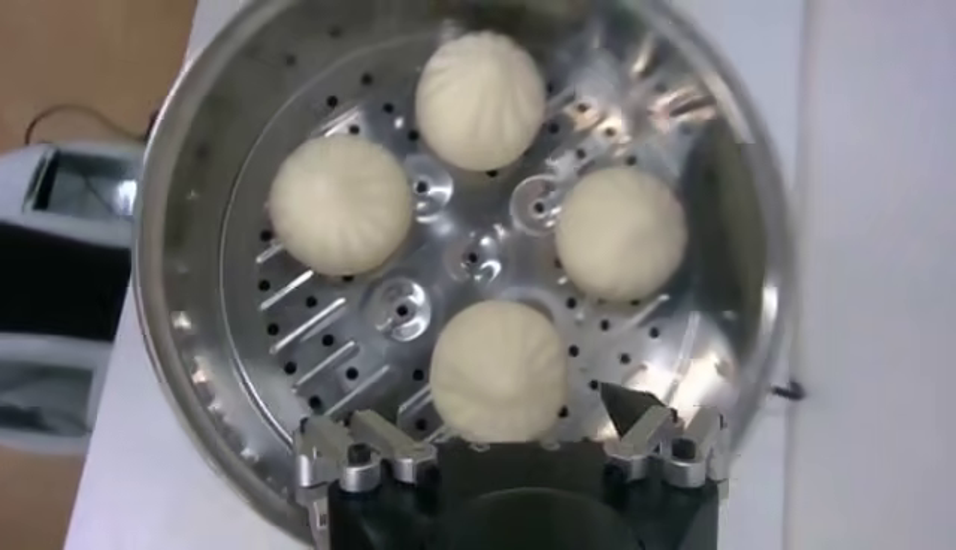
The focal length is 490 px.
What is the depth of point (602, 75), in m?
0.288
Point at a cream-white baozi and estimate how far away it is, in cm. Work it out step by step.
Pixel: (480, 96)
Edge pixels: (450, 41), (510, 162)
Span in pixels = √((510 − 450)² + (162 − 41)²) = 135 px
Physical span ≈ 7.2 cm
Distance = focal length × physical span / span in pixels = 490 × 7.2 / 135 = 26.1 cm
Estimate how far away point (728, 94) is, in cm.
24.4
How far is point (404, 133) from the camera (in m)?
0.297
